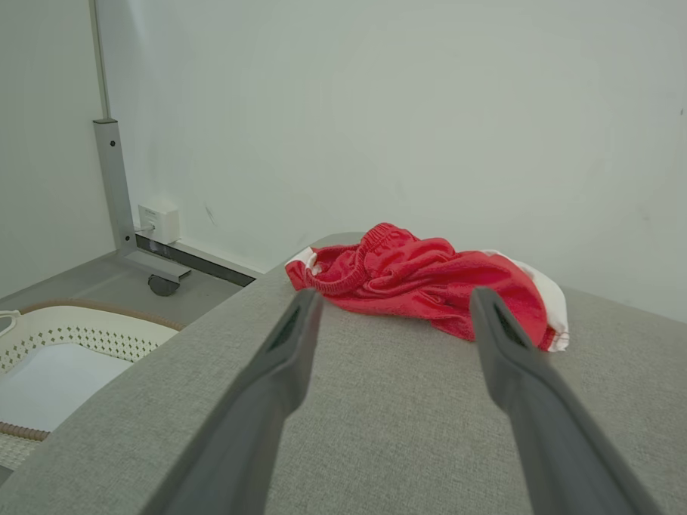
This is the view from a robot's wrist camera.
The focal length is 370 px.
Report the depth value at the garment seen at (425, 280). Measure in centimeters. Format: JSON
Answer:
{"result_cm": 31.6}
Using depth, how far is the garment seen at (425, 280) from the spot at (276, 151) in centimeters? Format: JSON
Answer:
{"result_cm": 57.3}
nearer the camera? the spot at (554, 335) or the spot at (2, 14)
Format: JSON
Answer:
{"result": "spot at (554, 335)"}
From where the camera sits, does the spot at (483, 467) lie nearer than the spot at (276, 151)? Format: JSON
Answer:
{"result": true}
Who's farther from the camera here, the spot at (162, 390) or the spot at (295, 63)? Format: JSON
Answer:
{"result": "spot at (295, 63)"}
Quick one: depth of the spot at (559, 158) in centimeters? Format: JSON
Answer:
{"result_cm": 56.5}
